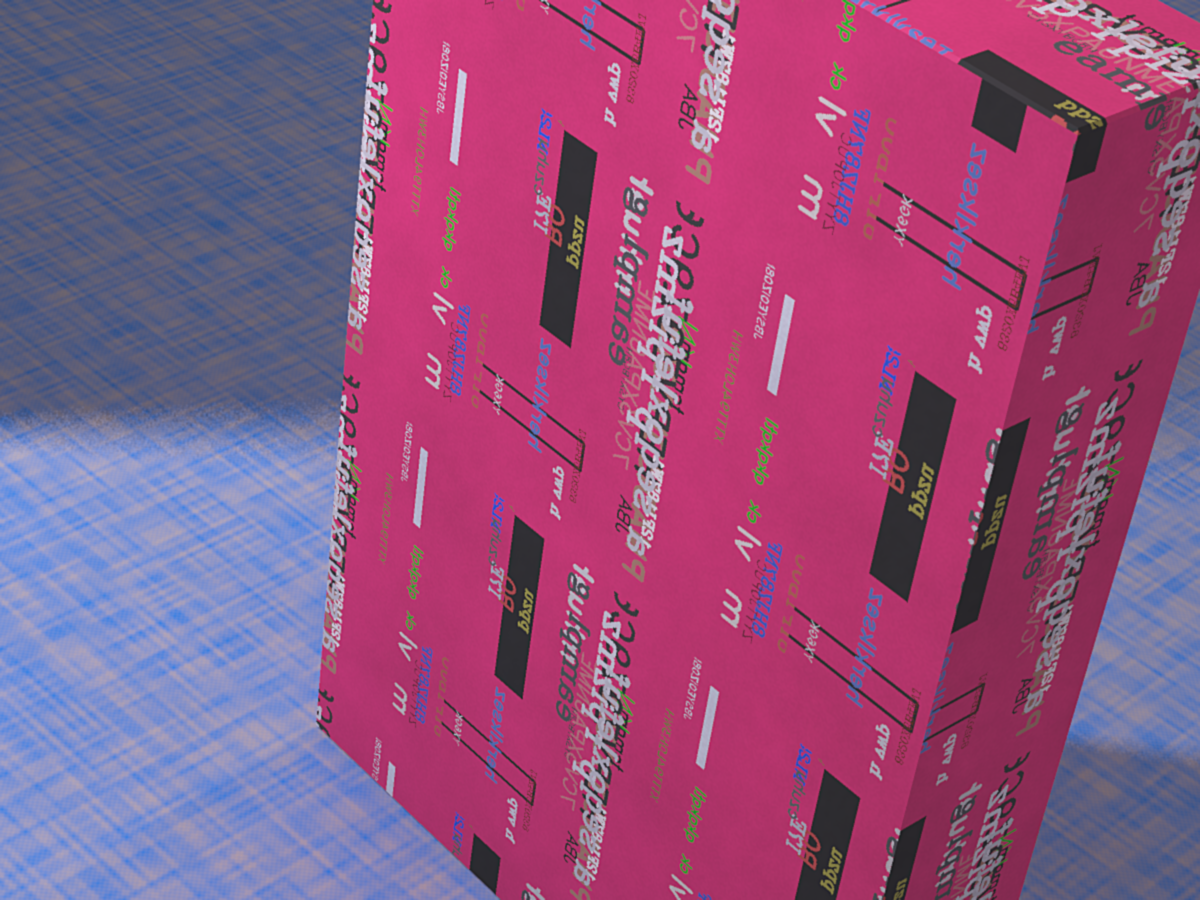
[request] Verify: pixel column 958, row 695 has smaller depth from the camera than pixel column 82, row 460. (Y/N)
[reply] Y
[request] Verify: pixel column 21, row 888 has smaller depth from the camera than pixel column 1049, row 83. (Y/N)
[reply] N
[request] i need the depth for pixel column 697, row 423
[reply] 57.8 centimeters
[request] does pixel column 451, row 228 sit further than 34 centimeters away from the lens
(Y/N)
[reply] Y
